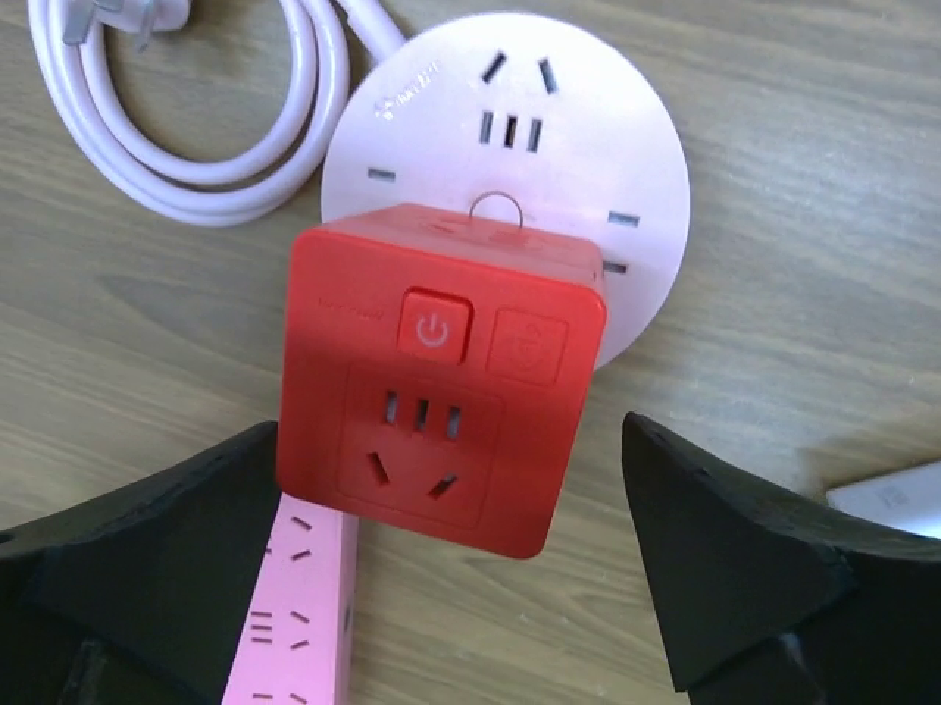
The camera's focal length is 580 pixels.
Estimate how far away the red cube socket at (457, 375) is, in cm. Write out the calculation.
Real size ≈ 5.7 cm
Edge pixels: (287, 333), (582, 407)
Size in pixels = √((582 − 287)² + (407 − 333)²) = 304 px
Depth = focal length × real size / size in pixels = 580 × 5.7 / 304 = 10.9 cm
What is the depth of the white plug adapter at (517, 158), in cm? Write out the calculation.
Real size ≈ 9.4 cm
Edge pixels: (367, 78), (684, 248)
Size in pixels = √((684 − 367)² + (248 − 78)²) = 360 px
Depth = focal length × real size / size in pixels = 580 × 9.4 / 360 = 15.1 cm
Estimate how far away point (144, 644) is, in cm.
8.7
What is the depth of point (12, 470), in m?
0.258
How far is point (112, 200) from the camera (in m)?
0.208
